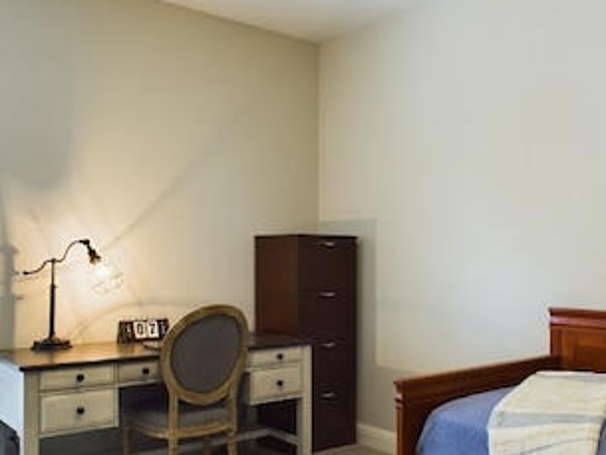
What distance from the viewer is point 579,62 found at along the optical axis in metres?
3.15

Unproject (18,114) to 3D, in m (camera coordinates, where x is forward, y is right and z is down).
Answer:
(3.72, -1.42, -0.57)

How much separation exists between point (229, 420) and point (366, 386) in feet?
3.85

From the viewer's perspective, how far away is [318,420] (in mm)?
4178

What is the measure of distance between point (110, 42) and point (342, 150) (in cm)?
154

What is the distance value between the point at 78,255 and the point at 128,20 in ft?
4.44

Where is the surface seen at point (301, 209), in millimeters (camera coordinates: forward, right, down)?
(4714, 2, -118)

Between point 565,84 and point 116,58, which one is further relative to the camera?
point 116,58

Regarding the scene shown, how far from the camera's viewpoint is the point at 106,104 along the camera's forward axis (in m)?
3.99

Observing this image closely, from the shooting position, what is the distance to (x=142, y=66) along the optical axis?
411cm

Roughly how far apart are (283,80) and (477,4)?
148 cm

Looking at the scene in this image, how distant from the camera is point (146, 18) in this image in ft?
13.6

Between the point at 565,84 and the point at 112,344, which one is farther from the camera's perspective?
the point at 112,344

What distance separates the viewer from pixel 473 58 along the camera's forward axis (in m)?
3.68

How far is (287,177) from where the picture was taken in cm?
464

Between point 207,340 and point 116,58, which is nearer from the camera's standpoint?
point 207,340

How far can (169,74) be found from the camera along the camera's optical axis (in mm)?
4204

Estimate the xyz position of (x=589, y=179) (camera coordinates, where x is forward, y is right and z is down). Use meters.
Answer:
(3.07, 1.35, -0.23)

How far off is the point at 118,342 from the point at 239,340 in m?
0.80

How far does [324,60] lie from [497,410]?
3159 millimetres

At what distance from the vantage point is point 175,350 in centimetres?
325
